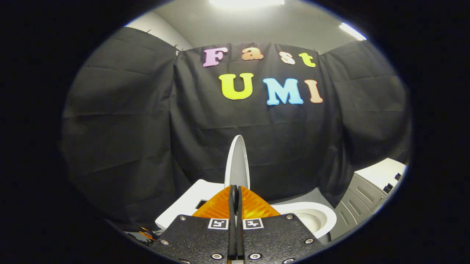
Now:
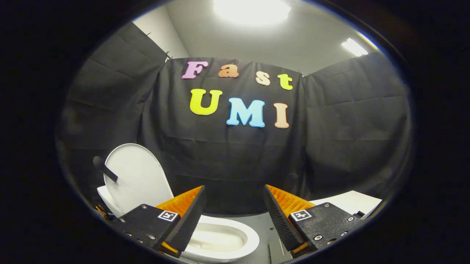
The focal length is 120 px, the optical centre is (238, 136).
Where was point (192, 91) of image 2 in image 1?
[220, 77]
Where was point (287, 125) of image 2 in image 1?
[321, 100]
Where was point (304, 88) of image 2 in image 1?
[326, 65]
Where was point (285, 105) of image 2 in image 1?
[315, 81]
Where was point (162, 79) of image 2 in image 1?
[181, 71]
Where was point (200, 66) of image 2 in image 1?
[220, 52]
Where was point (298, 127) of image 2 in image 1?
[329, 101]
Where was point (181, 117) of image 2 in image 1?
[216, 105]
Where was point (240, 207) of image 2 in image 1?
[291, 187]
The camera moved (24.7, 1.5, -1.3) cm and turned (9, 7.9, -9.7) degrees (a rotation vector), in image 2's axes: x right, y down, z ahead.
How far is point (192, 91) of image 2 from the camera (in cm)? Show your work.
In image 1: (220, 77)
Lens distortion: too large to triangulate
Depth by eye ≈ 105.5 cm
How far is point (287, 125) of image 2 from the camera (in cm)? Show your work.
In image 1: (321, 100)
Lens distortion: too large to triangulate
Depth by eye ≈ 110.1 cm
